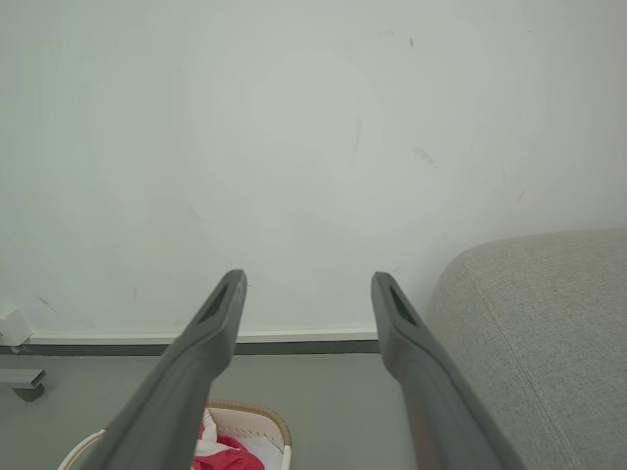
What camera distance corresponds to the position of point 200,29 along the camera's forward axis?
1.611 feet

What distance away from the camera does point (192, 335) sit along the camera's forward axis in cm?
7.8

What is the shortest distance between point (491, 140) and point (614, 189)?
9.24 inches

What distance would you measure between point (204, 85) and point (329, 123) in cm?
21.0

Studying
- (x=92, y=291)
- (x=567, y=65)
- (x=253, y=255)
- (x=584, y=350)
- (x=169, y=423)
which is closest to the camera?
(x=169, y=423)

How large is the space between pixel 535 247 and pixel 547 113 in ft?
0.782

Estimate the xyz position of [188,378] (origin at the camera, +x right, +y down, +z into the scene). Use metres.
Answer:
(-0.028, 0.032, 0.068)

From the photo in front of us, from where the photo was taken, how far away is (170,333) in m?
0.765

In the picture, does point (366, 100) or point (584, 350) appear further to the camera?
point (366, 100)

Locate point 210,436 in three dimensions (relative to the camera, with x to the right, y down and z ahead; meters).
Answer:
(-0.152, 0.294, 0.434)

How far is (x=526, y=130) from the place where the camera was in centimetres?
49.8

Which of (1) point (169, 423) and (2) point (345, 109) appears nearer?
(1) point (169, 423)

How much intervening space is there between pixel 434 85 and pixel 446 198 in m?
0.183

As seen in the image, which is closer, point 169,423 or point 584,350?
point 169,423

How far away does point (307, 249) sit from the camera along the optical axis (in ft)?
2.059

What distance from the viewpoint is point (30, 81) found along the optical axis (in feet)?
1.793

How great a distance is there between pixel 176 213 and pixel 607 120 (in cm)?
74.7

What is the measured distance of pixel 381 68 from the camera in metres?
0.487

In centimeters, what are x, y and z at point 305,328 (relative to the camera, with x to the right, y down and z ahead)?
(-2.1, 21.6, 71.6)

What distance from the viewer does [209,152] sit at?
22.34 inches

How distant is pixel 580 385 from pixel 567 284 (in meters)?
0.122

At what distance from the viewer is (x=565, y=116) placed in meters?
0.483

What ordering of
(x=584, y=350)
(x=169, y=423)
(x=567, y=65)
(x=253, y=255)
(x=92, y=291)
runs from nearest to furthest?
1. (x=169, y=423)
2. (x=584, y=350)
3. (x=567, y=65)
4. (x=253, y=255)
5. (x=92, y=291)
